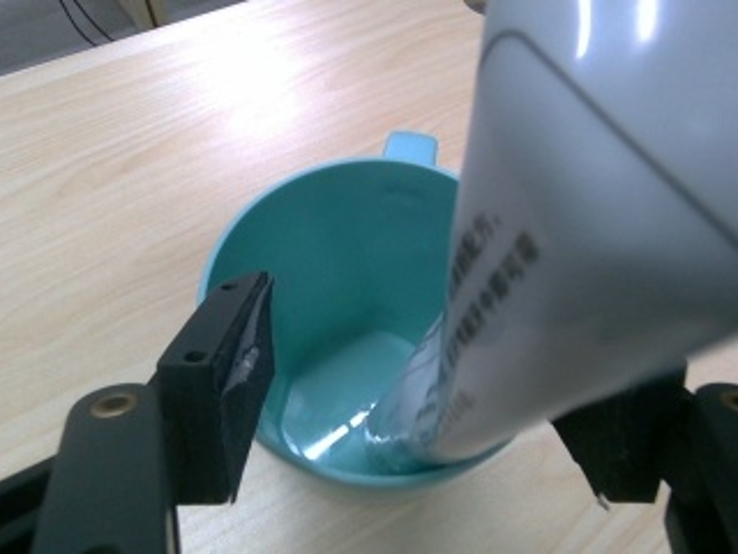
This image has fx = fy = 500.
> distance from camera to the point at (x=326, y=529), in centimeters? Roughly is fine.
18 cm
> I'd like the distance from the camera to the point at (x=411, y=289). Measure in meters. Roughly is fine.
0.19 m
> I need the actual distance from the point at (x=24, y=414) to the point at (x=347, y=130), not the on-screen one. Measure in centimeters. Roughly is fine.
21 cm
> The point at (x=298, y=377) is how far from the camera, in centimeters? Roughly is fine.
21 cm
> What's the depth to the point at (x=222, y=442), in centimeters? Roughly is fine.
7 cm
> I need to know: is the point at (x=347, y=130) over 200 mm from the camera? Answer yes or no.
yes
